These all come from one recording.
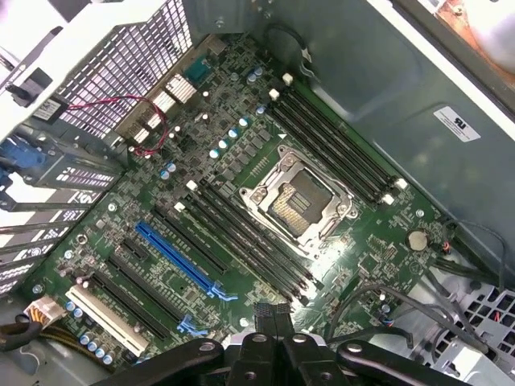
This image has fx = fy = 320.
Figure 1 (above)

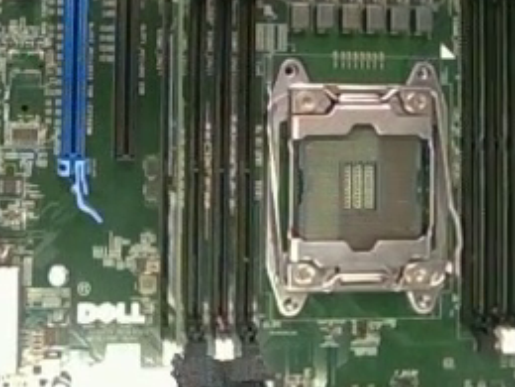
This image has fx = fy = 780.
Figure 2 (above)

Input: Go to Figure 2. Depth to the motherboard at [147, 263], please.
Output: 12.4 inches
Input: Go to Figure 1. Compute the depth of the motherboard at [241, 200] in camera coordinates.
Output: 12.0 inches
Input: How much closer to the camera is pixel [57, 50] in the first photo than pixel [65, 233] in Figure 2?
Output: 6.2 inches
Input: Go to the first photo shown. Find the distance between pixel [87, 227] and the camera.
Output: 11.6 inches
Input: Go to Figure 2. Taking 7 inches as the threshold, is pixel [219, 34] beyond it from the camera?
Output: yes
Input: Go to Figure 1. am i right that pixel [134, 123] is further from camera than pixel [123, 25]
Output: yes
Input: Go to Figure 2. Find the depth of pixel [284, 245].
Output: 12.7 inches
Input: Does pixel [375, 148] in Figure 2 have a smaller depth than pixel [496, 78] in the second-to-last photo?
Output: no
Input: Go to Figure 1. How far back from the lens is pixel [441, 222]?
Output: 12.6 inches
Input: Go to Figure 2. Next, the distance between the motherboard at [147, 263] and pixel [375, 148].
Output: 4.1 inches
